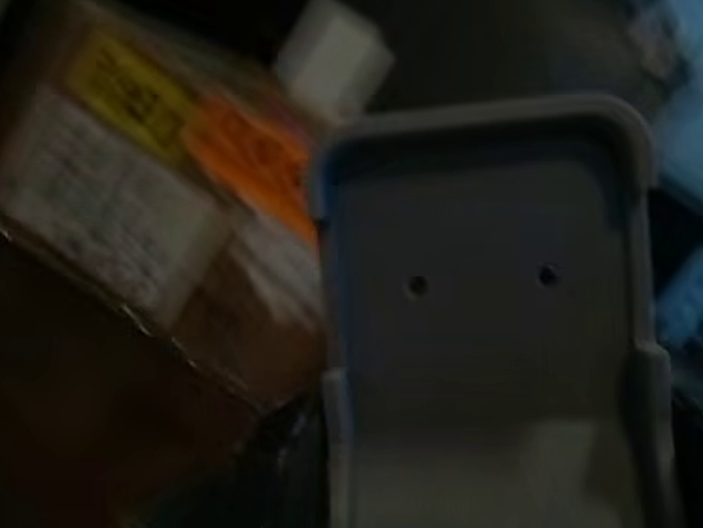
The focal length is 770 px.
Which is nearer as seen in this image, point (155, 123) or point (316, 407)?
point (316, 407)

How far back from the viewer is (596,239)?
0.338 feet

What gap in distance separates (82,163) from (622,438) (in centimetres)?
49.9

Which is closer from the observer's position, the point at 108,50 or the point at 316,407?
the point at 316,407

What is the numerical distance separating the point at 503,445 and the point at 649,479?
1.9 centimetres

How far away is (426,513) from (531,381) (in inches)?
0.90

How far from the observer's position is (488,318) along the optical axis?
105mm

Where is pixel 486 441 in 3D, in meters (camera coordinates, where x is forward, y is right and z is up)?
(0.102, 0.019, -0.024)

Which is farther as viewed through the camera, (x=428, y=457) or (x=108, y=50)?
(x=108, y=50)

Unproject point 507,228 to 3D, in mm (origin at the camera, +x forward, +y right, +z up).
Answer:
(105, 22, 5)

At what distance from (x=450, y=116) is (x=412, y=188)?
0.036 feet

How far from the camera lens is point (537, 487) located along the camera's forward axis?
9.9cm

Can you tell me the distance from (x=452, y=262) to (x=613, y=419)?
0.030m

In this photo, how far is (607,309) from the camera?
0.333ft

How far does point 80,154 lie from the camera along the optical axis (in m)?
0.537

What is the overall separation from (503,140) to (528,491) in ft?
0.156

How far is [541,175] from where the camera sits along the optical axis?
0.105 meters

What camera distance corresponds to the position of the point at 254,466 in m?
0.086

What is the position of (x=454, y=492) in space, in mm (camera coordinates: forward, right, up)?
(101, 14, -31)

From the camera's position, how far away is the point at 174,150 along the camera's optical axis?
0.538 metres

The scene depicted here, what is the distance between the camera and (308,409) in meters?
0.100
